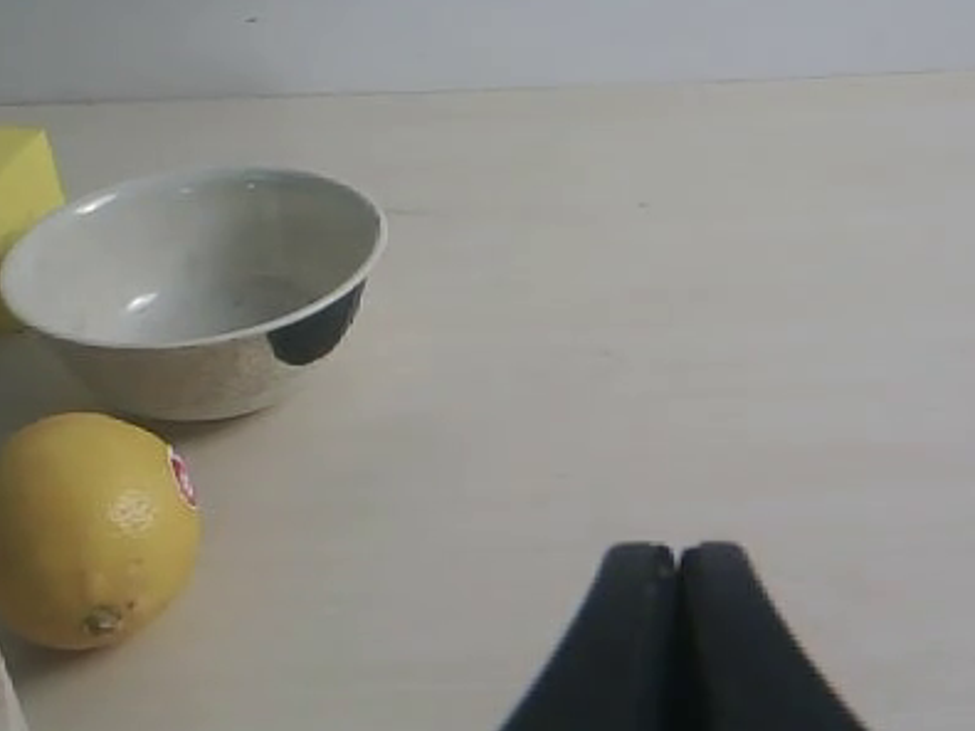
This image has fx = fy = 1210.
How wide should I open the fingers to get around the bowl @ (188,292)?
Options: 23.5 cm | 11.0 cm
11.0 cm
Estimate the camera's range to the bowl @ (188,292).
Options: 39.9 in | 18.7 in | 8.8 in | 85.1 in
18.7 in
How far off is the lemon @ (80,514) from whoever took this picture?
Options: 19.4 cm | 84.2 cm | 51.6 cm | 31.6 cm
31.6 cm
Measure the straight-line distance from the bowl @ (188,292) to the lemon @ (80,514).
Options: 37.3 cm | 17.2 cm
17.2 cm
